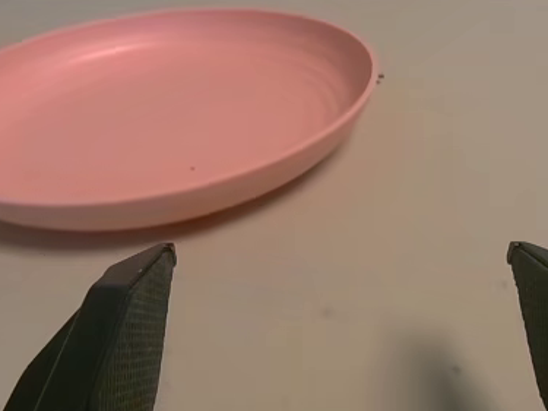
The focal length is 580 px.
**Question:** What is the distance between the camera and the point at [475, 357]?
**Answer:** Close to 0.15 m.

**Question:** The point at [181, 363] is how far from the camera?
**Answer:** That's 0.16 m.

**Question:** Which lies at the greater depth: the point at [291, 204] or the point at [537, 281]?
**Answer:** The point at [291, 204].

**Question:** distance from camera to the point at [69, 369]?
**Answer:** 0.08 m or so.

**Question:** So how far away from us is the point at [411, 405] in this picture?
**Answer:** Looks like 0.14 m.

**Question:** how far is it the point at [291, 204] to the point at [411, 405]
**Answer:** roughly 0.09 m

